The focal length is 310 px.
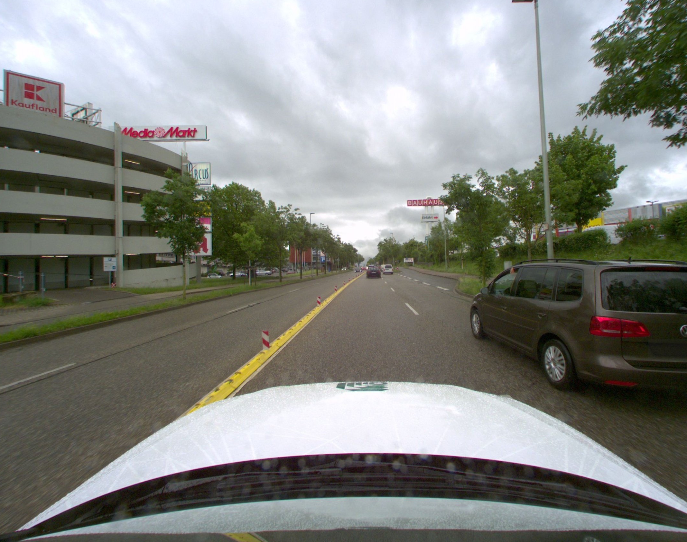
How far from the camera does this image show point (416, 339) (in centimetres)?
649

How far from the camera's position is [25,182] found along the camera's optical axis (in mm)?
25068

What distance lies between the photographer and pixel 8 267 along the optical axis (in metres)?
25.3

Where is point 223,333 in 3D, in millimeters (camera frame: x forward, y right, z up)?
(7832, -2916, -1505)

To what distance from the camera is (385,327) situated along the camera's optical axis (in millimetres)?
7743

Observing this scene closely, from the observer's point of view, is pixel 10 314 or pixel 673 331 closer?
pixel 673 331

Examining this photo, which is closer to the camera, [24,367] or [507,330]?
[507,330]

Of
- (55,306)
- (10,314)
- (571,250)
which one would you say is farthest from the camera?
(571,250)

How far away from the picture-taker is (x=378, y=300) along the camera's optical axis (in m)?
13.6

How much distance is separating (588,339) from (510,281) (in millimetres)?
2131

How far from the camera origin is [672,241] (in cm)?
1524

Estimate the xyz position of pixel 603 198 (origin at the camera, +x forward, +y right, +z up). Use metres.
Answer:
(22.23, 19.45, 5.37)

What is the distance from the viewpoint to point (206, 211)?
15671 millimetres

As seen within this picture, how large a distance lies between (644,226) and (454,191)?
1221cm

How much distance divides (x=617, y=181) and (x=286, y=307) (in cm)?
2788

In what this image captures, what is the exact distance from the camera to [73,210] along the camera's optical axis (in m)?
24.5

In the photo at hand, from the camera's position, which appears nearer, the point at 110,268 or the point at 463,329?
the point at 463,329

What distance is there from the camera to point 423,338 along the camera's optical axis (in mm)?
6505

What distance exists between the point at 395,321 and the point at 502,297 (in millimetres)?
3551

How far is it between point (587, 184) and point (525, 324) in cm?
2550

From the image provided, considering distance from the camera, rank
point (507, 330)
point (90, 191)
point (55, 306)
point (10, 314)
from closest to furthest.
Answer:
1. point (507, 330)
2. point (10, 314)
3. point (55, 306)
4. point (90, 191)

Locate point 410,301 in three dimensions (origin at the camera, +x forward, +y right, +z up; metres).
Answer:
(13.44, 2.93, -1.29)

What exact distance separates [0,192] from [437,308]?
96.4ft
